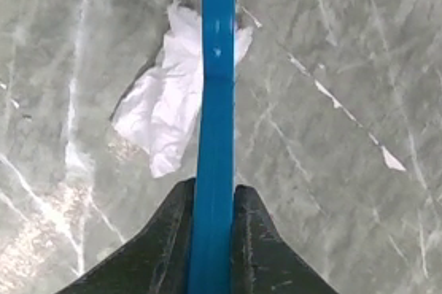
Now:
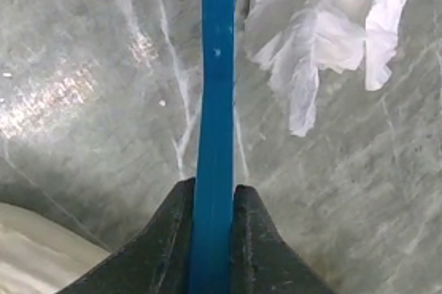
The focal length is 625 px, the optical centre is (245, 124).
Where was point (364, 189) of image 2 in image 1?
hidden
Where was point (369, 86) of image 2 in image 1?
hidden
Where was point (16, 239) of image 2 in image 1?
out of view
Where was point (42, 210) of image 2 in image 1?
out of view
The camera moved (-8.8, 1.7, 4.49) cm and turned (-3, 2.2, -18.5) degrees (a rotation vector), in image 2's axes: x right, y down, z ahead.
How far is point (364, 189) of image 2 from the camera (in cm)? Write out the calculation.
Match in image 1: hidden, so can't triangulate
Estimated depth ≈ 32.0 cm
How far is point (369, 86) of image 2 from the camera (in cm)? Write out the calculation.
Match in image 1: hidden, so can't triangulate
Estimated depth ≈ 29.4 cm
